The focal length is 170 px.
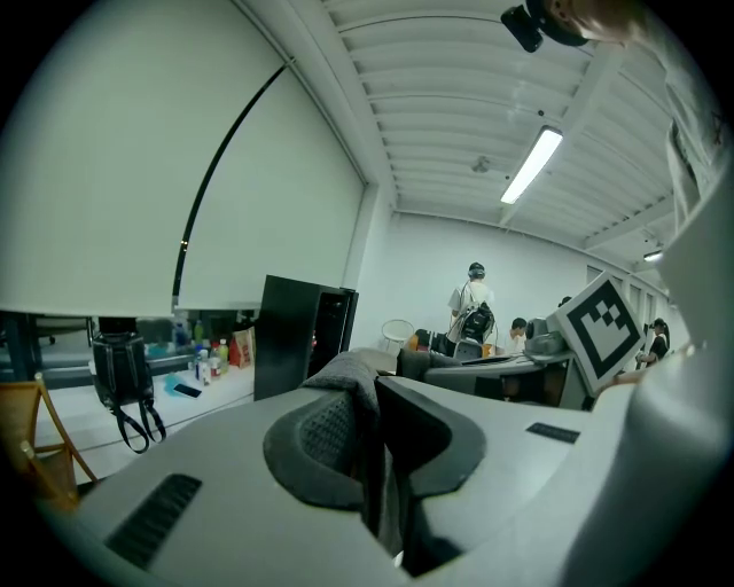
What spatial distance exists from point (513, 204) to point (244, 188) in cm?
304.8

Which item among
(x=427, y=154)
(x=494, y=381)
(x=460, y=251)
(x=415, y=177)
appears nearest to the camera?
(x=494, y=381)

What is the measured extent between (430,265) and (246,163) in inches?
110.52

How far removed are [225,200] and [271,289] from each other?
56.3 cm

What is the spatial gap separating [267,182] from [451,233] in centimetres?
287.2

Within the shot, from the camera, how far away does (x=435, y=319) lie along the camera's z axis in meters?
2.794

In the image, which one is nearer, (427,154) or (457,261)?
(427,154)

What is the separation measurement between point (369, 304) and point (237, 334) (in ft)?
6.736

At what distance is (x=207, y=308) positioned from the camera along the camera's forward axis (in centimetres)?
74.7

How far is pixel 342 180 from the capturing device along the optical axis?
5.619 feet

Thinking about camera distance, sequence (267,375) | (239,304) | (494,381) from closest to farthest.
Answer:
1. (494,381)
2. (267,375)
3. (239,304)

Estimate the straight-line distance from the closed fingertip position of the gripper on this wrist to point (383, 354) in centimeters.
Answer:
181.0

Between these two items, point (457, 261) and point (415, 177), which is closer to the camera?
point (415, 177)

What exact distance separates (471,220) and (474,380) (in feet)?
10.835

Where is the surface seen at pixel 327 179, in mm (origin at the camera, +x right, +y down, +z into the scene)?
(-388, -1083, 1479)

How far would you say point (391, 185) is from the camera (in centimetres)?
250.8

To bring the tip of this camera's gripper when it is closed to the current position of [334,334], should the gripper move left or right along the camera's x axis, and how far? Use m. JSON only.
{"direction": "left", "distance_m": 0.225}

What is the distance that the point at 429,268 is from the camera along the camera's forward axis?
2.886m

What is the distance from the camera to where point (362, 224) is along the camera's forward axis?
2.228 metres

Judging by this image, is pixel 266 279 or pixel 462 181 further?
pixel 462 181

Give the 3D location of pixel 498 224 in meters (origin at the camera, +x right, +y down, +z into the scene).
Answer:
(2.246, -1.164, 2.465)

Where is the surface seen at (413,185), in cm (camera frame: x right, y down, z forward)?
(73.5, -171.9, 249.3)

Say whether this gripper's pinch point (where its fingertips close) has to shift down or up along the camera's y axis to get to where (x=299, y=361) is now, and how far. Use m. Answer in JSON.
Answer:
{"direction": "down", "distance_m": 0.282}

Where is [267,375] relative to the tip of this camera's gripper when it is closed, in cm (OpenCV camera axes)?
(-55.1, 40.4, 70.3)

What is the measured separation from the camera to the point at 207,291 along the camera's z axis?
734 millimetres

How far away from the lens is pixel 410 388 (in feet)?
0.294

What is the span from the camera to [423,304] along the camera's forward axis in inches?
112.80
